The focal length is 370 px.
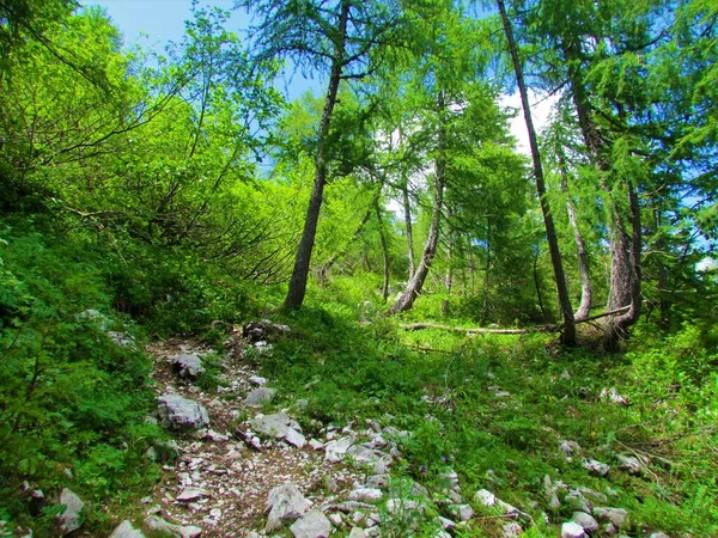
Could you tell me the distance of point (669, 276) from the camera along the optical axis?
940 cm

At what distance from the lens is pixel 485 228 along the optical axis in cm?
1466

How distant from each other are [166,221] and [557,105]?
9.52 m

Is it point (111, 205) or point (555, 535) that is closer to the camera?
point (555, 535)

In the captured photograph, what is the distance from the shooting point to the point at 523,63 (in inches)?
356

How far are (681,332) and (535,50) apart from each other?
23.2 feet

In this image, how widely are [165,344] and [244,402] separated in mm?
2197

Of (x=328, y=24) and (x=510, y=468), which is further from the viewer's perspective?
(x=328, y=24)

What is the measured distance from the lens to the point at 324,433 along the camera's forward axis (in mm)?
4539

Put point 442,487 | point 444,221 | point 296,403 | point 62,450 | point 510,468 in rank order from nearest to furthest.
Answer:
point 62,450 → point 442,487 → point 510,468 → point 296,403 → point 444,221

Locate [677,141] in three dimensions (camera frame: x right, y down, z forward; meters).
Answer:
(6.44, -2.57, 7.56)

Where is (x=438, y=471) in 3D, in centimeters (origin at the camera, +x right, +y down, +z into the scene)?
(79, 201, 371)

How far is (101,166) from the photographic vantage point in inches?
285

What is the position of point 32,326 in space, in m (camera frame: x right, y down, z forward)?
(-2.87, 0.51, 3.30)

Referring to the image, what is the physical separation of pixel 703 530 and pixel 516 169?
12557mm

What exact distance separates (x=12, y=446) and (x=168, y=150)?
7.24 metres

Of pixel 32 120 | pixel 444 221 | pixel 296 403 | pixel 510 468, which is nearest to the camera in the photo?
pixel 510 468

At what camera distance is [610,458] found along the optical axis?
4.71m

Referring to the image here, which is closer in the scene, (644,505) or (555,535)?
(555,535)

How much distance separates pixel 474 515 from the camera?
10.5 ft

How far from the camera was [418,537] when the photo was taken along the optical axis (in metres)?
2.70

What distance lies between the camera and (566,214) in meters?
9.78

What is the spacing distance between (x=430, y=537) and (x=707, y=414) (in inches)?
212
